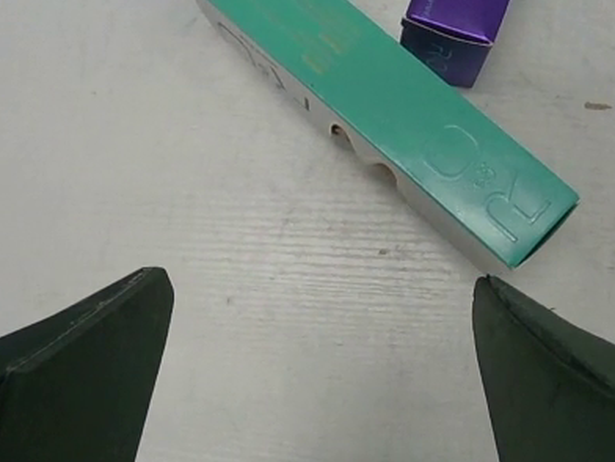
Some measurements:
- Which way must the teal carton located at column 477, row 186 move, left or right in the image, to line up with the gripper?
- Left
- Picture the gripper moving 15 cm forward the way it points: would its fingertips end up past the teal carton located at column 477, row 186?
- Yes
